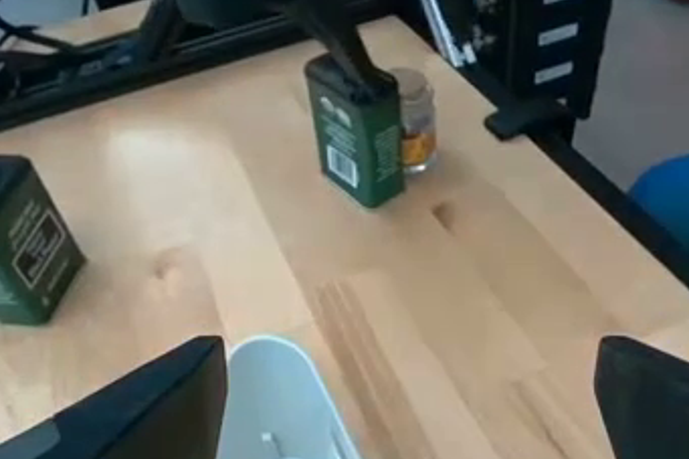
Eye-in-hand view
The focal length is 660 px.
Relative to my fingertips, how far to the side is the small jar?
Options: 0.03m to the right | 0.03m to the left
0.03m to the right
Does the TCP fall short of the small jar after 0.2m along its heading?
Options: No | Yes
Yes
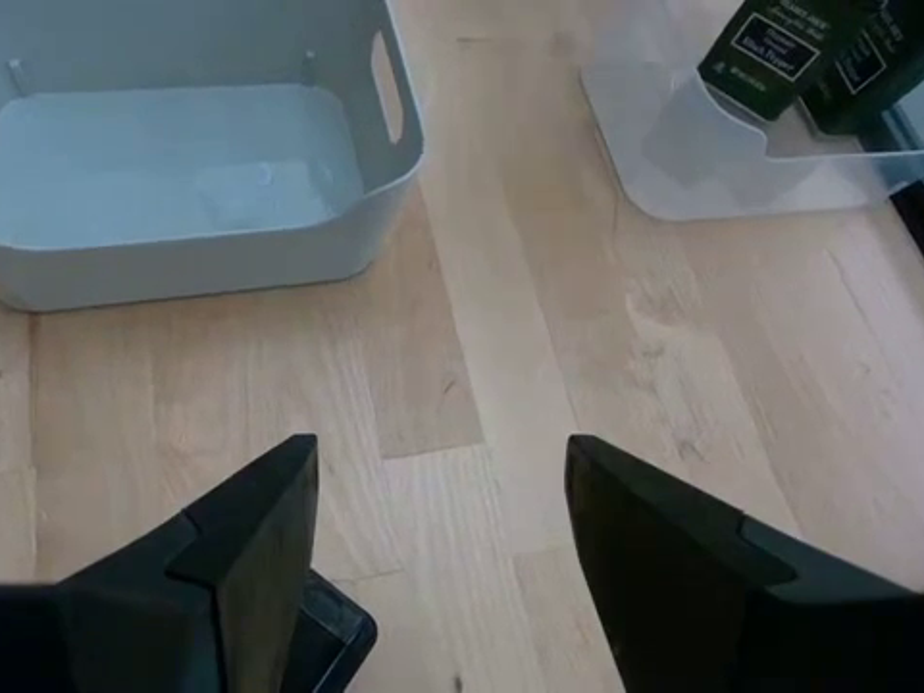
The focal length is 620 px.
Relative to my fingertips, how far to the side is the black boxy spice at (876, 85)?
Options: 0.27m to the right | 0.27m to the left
0.27m to the right
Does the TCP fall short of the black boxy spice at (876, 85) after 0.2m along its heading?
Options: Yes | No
Yes
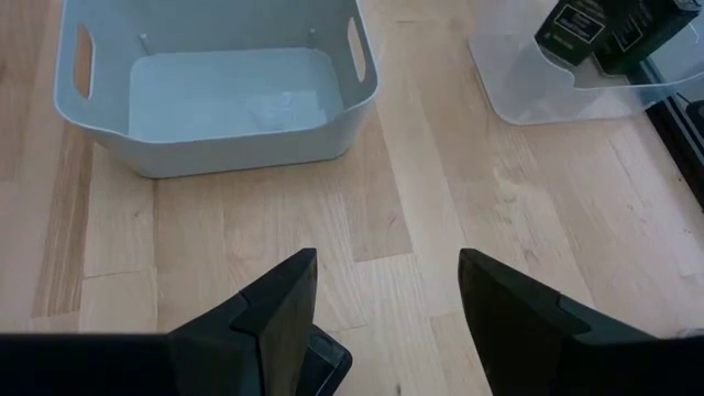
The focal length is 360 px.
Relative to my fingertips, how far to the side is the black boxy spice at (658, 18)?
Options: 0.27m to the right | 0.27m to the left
0.27m to the right
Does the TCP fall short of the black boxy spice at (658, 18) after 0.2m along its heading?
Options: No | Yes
Yes
